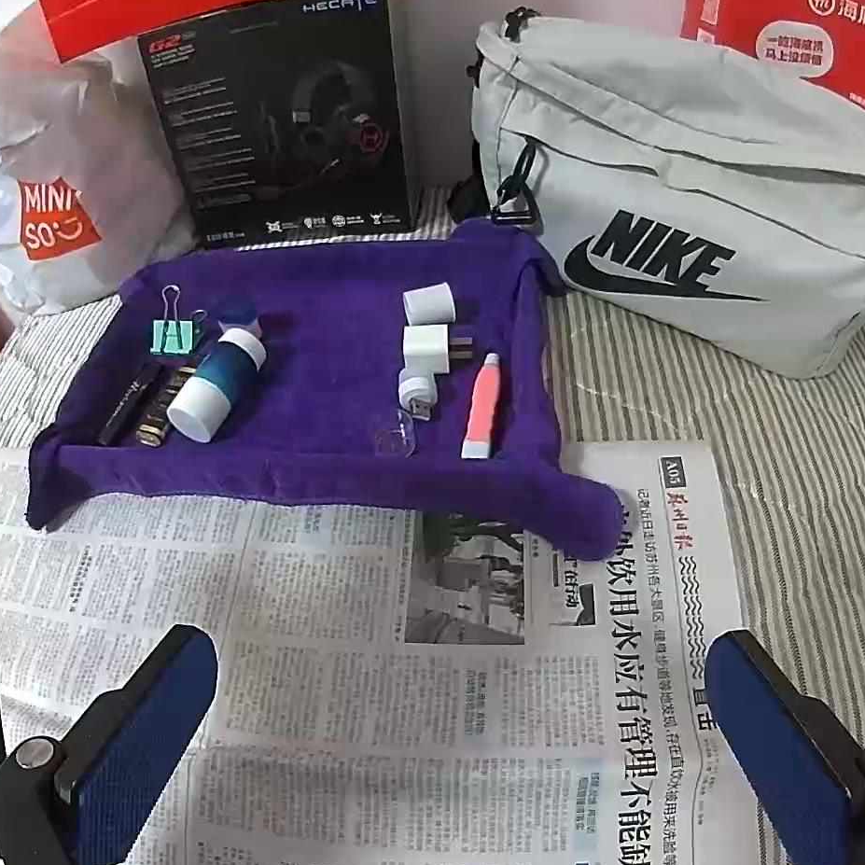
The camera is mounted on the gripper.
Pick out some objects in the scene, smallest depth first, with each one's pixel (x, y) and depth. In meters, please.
green binder clip: [171, 336]; 0.402 m
purple cloth tray: [332, 321]; 0.414 m

